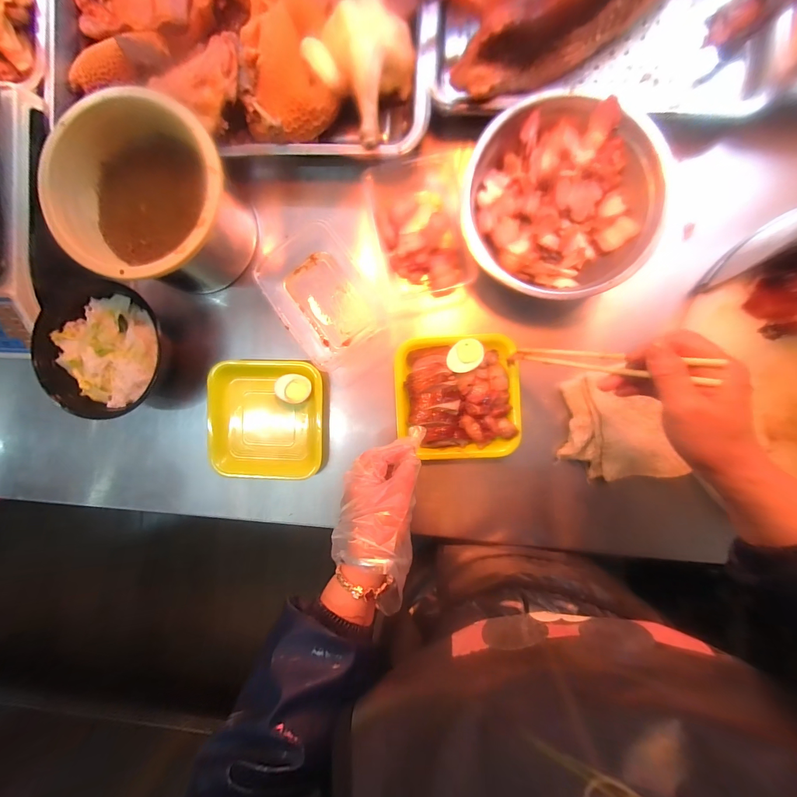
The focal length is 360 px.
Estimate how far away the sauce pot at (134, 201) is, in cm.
41.7
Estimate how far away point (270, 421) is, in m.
0.460
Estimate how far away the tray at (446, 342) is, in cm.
44.6
